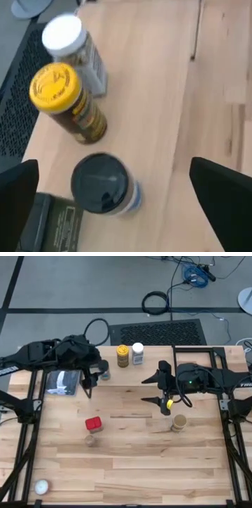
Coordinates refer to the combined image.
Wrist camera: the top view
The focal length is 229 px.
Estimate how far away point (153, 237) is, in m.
0.234
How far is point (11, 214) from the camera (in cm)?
7.9
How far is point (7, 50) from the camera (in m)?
1.743
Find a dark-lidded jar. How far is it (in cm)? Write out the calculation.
Position in the image: (99, 184)
Edge pixels: (106, 153), (106, 214)
Size in pixels = 214 - 153 = 61 px
Physical size ≈ 4.3 cm
Distance = focal length × physical size / size in pixels = 229 × 4.3 / 61 = 16.1 cm
